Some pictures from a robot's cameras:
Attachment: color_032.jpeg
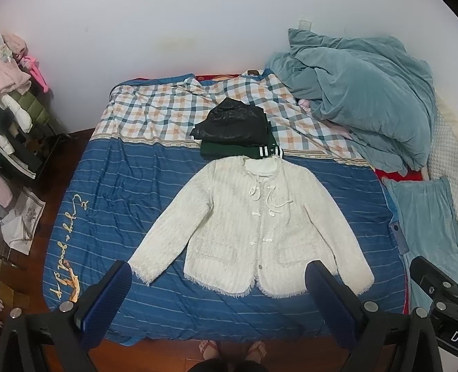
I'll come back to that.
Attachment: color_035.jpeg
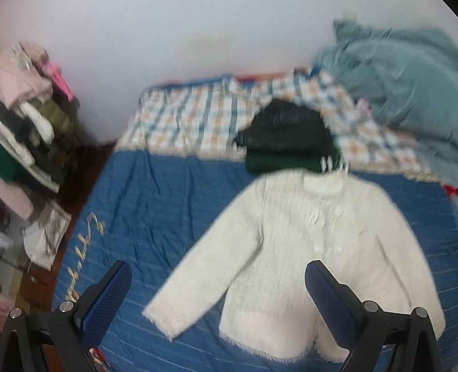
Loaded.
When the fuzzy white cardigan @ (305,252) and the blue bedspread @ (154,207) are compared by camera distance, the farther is the blue bedspread.
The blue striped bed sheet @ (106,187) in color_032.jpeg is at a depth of 761 millimeters.
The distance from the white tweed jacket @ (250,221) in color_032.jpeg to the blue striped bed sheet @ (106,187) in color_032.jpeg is 595 millimeters.
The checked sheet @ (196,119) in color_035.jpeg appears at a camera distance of 888 millimeters.
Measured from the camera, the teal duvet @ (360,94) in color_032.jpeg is 664 millimeters away.
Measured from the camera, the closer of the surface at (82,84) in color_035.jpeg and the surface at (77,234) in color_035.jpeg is the surface at (77,234) in color_035.jpeg.
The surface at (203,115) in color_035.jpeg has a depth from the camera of 893 millimeters.
